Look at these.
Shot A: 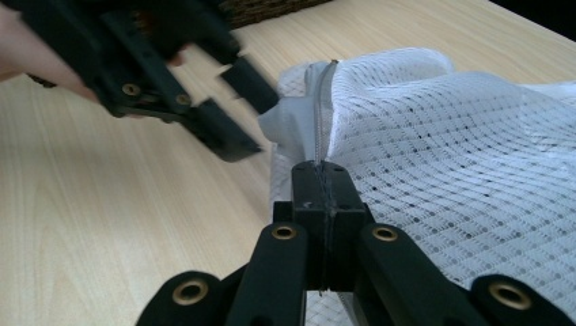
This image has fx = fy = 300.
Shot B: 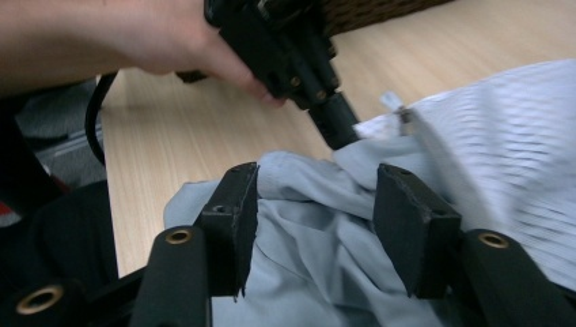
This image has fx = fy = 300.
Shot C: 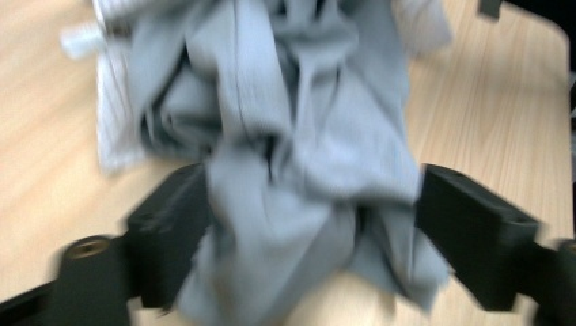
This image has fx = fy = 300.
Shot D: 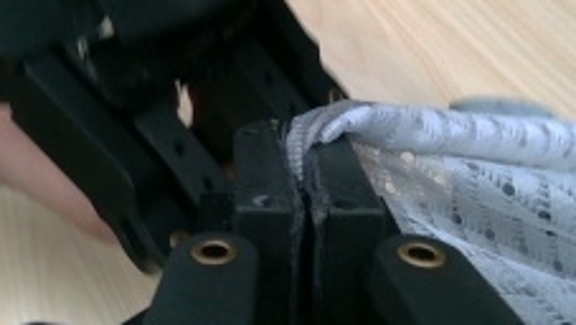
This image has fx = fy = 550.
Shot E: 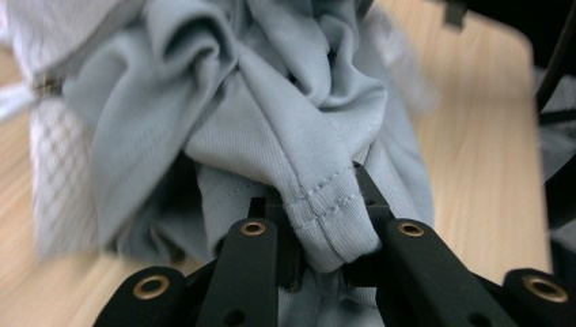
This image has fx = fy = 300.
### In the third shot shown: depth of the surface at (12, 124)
Roughly 154 mm.

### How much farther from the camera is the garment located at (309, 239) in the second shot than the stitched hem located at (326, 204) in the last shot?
114 mm.

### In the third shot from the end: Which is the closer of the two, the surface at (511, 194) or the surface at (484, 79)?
The surface at (511, 194).

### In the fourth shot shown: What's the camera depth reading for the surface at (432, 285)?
Roughly 66 mm.

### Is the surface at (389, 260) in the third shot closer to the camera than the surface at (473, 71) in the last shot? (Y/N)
Y.

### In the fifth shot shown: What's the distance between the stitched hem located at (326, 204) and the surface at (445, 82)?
Roughly 243 mm.

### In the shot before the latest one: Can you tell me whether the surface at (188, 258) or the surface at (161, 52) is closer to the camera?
The surface at (188, 258).

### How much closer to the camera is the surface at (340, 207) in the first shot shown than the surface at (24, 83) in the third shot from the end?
90 mm.

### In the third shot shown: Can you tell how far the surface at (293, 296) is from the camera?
Roughly 124 mm.

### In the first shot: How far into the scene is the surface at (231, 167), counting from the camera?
Roughly 238 mm.

